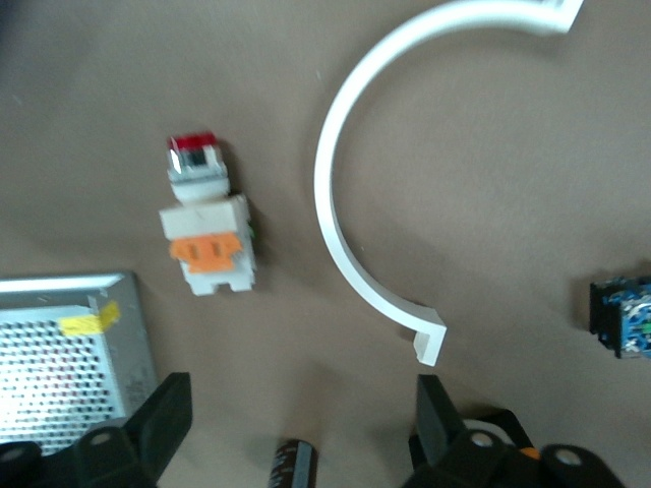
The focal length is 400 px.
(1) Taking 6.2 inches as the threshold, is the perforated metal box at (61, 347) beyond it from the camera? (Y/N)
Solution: Y
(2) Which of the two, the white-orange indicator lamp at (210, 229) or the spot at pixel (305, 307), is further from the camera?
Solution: the spot at pixel (305, 307)
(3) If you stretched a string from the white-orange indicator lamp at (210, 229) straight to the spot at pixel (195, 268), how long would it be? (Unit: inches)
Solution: about 0.9 inches
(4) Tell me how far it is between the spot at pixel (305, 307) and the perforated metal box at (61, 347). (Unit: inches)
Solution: about 5.1 inches
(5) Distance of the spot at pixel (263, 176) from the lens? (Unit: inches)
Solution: about 8.3 inches
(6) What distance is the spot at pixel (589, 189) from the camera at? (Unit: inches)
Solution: about 8.1 inches
